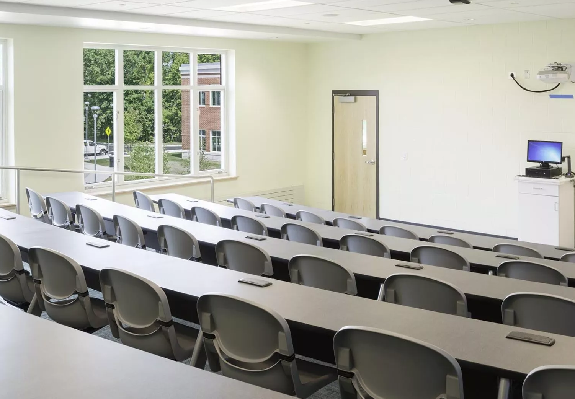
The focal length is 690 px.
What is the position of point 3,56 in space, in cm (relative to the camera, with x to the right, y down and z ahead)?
(-368, -185, 884)

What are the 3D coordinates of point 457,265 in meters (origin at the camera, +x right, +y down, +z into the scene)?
(1.13, 0.44, 4.66)

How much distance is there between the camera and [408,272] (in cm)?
372

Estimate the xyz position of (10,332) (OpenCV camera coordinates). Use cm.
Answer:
(-100, 48, 251)

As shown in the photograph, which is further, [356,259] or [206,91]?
[206,91]

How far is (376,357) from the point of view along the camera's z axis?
254 centimetres

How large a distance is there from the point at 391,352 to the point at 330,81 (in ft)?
31.9

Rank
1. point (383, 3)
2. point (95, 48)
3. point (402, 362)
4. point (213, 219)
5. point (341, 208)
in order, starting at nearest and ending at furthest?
1. point (402, 362)
2. point (213, 219)
3. point (383, 3)
4. point (95, 48)
5. point (341, 208)

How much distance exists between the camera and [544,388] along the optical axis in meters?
2.30

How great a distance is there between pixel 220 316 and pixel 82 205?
140 inches

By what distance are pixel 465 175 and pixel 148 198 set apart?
4950mm

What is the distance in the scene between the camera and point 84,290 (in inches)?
145

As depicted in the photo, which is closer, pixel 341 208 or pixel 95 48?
pixel 95 48

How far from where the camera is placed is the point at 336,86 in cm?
1174

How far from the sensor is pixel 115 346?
7.84 ft

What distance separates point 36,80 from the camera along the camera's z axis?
29.3 ft

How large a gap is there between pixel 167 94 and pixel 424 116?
4000mm

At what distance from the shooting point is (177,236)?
489cm

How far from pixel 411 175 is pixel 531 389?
28.2ft

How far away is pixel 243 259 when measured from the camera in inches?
178

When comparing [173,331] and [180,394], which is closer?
[180,394]

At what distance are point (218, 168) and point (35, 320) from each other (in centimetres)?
882

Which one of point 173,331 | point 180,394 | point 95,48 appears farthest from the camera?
point 95,48
